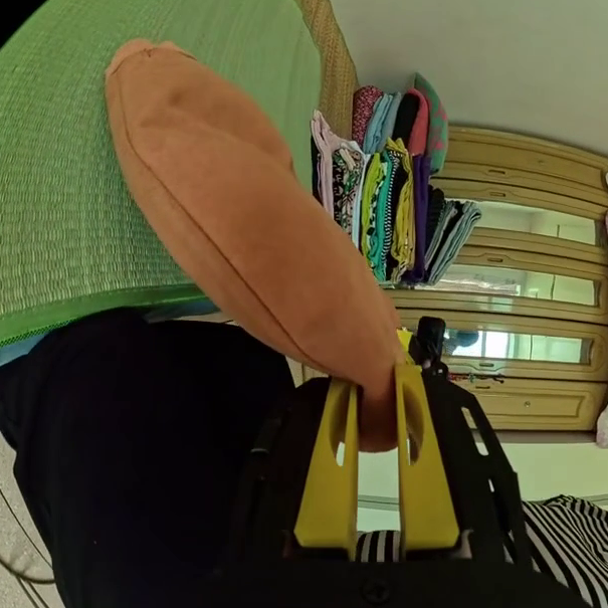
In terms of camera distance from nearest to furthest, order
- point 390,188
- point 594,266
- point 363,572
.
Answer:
point 363,572 → point 390,188 → point 594,266

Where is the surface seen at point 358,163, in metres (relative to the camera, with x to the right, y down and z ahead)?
(0.141, -0.437, 0.825)

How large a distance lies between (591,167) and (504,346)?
143.7cm

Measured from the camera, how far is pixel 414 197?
81.1 cm

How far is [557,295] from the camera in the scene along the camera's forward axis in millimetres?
1331

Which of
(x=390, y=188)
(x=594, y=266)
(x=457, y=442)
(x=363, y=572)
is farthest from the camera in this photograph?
(x=594, y=266)

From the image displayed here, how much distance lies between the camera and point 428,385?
99 millimetres

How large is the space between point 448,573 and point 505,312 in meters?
1.883

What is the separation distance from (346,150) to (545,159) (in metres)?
1.506

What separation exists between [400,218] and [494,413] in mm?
1549

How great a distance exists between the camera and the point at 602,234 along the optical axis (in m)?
1.158

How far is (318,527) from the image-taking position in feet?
0.181

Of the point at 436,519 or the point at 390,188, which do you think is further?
the point at 390,188

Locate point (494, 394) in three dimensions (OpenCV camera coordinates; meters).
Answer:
(1.244, 0.550, 1.491)

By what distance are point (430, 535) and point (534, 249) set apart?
1948mm

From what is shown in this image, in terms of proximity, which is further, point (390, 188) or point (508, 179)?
point (508, 179)

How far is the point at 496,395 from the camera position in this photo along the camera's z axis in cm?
148.6

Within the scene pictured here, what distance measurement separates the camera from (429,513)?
0.052 metres

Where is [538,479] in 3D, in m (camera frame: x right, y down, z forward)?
(1.674, 1.215, 1.274)

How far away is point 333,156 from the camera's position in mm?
824

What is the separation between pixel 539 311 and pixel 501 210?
0.687 meters

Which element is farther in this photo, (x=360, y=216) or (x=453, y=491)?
(x=360, y=216)

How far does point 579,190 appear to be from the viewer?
120.2cm
